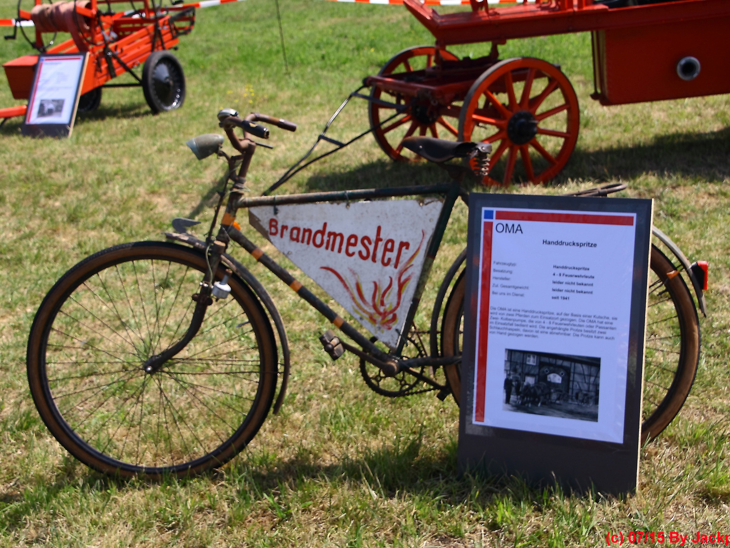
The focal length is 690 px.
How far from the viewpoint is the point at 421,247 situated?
8.30 feet

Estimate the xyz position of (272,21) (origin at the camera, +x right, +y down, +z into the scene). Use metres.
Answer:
(-1.84, -5.05, 13.77)

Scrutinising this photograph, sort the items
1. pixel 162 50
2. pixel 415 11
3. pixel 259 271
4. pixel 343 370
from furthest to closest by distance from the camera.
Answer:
pixel 162 50, pixel 415 11, pixel 259 271, pixel 343 370

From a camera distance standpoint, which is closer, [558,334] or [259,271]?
[558,334]

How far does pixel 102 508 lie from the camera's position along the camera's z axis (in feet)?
8.40

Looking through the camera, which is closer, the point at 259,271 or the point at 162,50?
the point at 259,271

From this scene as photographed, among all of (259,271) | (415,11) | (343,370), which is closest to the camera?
(343,370)

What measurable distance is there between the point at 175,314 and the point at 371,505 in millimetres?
2165

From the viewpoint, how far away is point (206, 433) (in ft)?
10.1

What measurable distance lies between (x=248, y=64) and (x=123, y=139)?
3.53 meters

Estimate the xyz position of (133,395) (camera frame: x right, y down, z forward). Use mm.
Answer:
(-1062, 554, 3169)

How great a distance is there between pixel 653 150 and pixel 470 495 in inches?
173

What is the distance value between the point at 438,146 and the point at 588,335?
0.85m

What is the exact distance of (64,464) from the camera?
2843 millimetres

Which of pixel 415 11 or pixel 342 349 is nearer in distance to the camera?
pixel 342 349

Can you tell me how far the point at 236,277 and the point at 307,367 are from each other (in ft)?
3.57

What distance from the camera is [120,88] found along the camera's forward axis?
10.4 m

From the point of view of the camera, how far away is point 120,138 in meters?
7.51

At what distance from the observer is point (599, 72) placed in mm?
5596

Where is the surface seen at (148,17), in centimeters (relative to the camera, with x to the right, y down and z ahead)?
(-279, -331, 893)

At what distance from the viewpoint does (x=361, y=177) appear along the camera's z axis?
239 inches

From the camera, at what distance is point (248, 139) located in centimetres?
255

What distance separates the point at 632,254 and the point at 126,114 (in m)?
7.75
